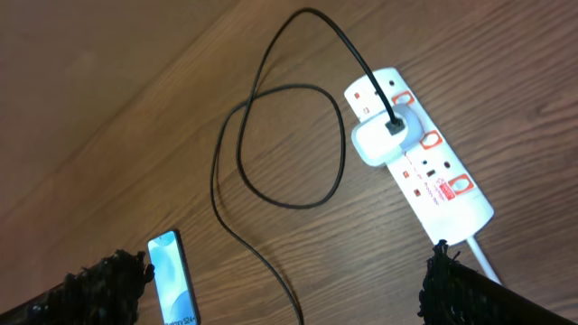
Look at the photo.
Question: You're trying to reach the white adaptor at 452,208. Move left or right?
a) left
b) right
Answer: b

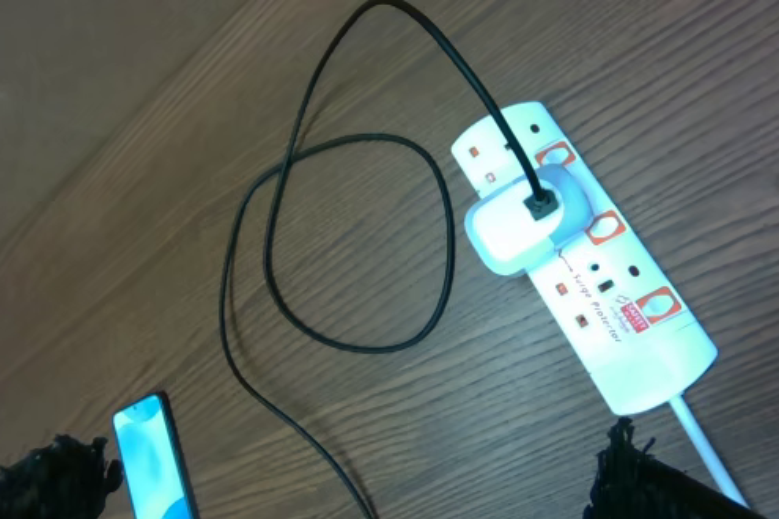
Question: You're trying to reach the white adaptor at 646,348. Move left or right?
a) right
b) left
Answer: a

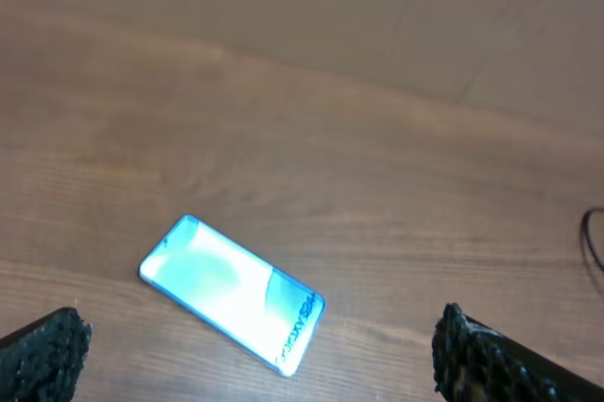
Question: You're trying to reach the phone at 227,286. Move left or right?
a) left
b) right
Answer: a

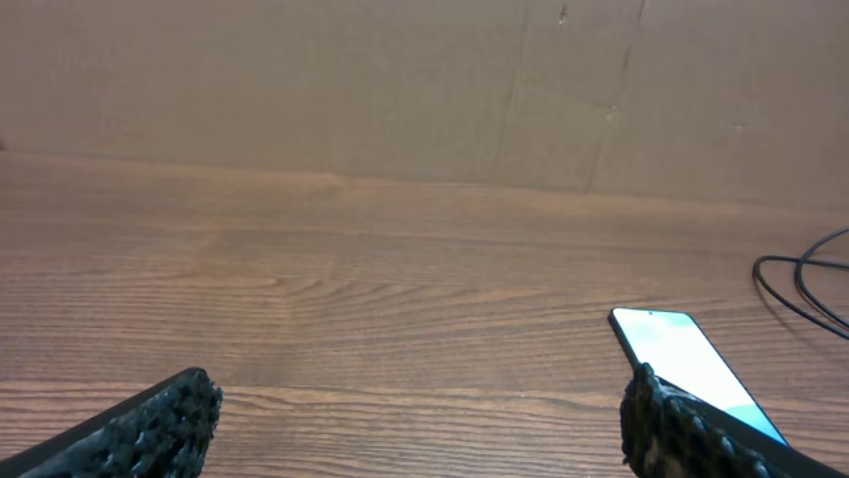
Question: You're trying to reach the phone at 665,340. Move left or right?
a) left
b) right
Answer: b

